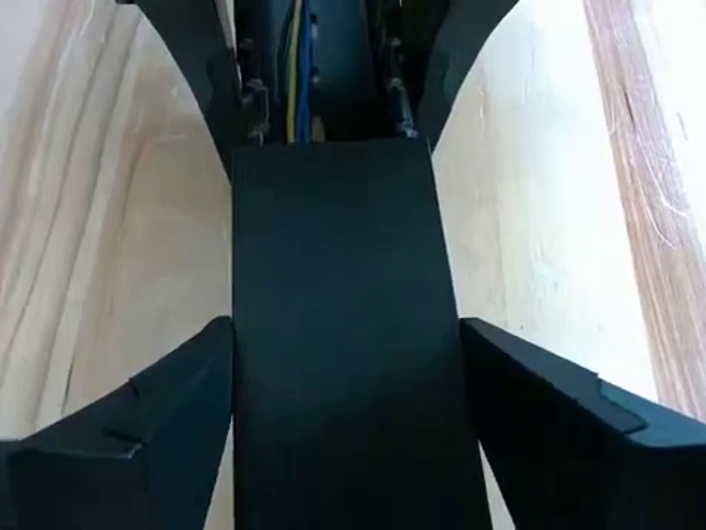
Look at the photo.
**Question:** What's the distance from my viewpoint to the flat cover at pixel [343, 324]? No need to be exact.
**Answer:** Roughly 10 cm

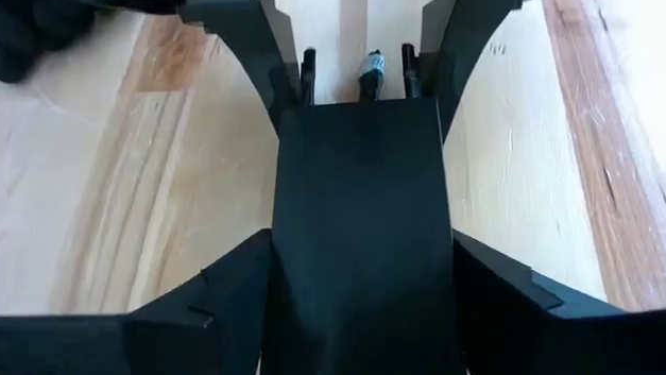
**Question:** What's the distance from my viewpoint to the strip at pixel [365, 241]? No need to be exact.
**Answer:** Roughly 9 cm

